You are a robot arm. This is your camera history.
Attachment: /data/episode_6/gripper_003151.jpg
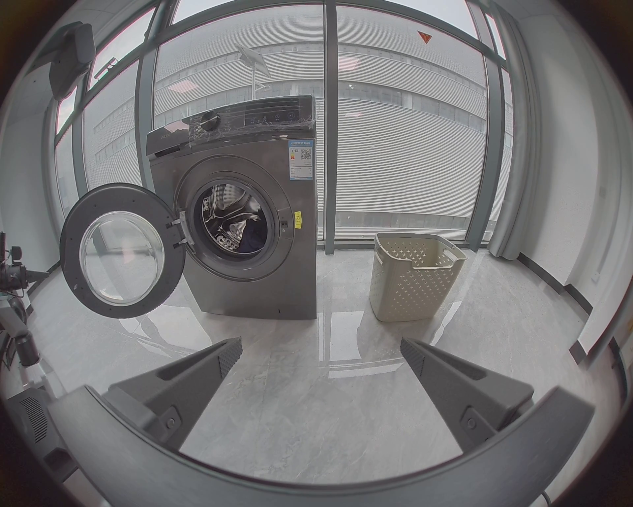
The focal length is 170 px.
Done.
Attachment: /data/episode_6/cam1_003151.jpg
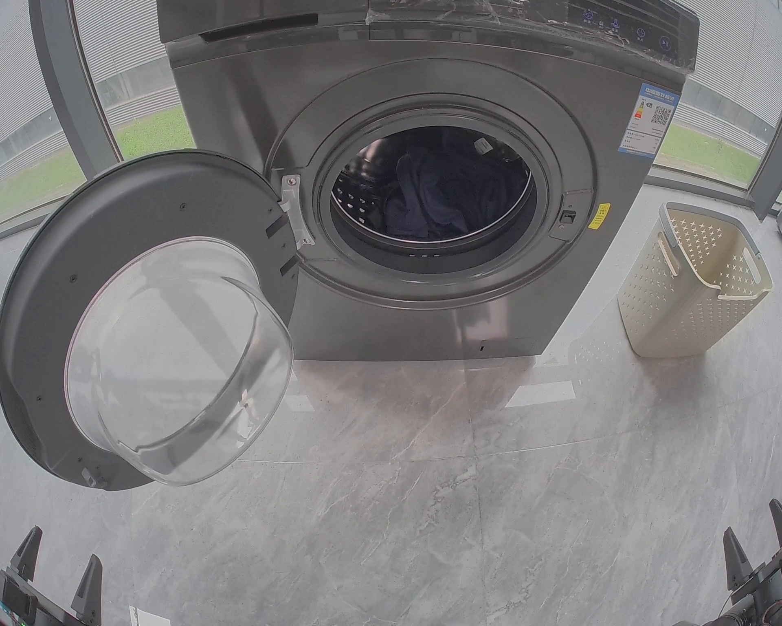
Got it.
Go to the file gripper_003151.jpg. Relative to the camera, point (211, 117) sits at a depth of 34.7 cm.
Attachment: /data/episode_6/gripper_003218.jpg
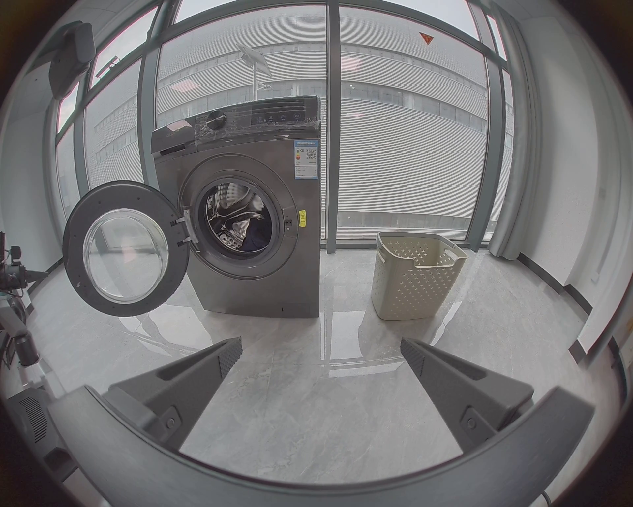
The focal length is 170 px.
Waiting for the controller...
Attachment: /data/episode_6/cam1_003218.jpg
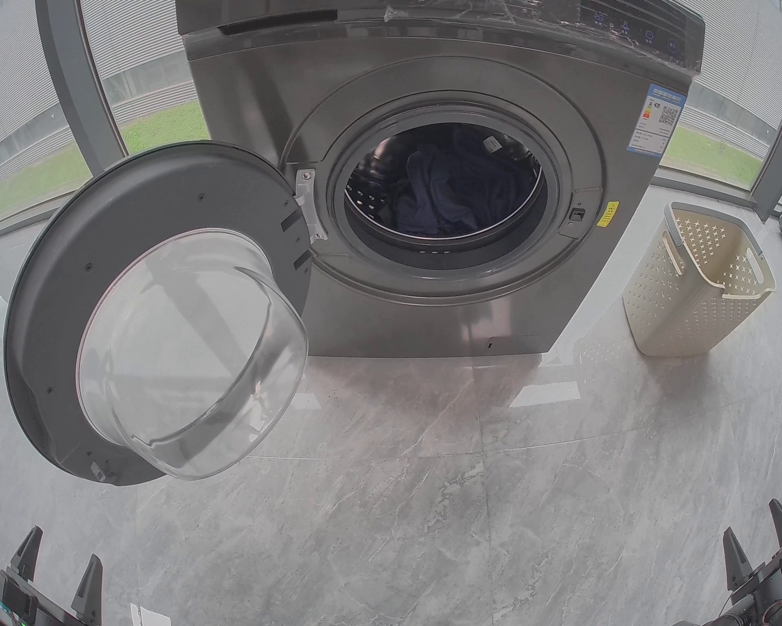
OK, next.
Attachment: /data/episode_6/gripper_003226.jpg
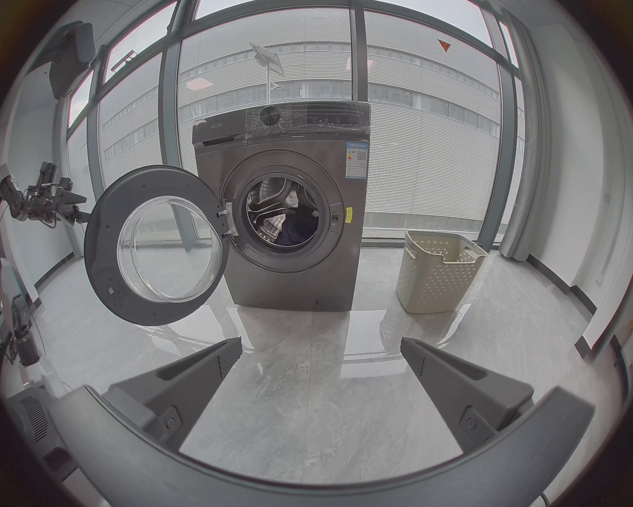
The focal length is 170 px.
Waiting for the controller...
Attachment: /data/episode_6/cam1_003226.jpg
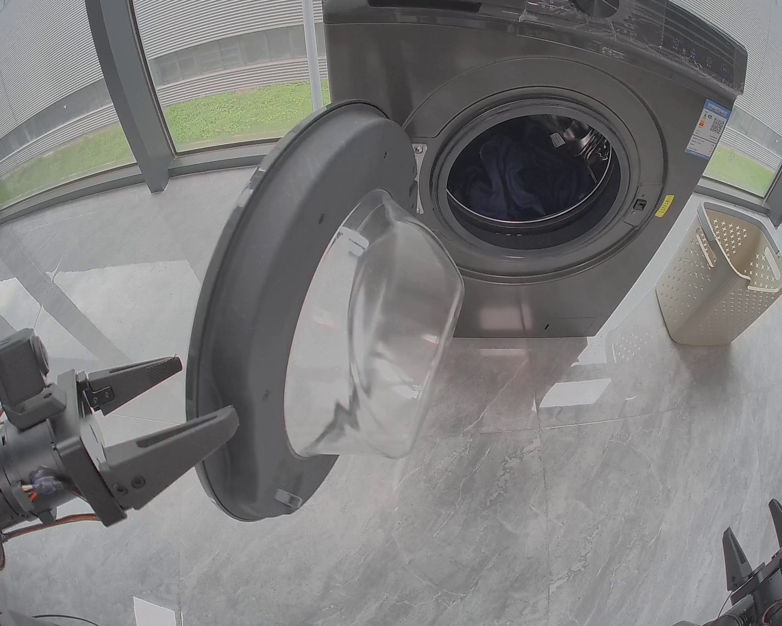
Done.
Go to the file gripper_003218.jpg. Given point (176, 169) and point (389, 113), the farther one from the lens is point (389, 113).
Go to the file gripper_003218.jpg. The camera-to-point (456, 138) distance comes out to 96.2 cm.
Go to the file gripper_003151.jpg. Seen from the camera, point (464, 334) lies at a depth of 61.4 cm.
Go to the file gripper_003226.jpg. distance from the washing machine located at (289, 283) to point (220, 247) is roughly 31.0 cm
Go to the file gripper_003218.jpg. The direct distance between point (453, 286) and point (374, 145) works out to 108.9 cm.
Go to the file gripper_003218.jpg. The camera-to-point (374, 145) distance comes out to 102.0 cm.
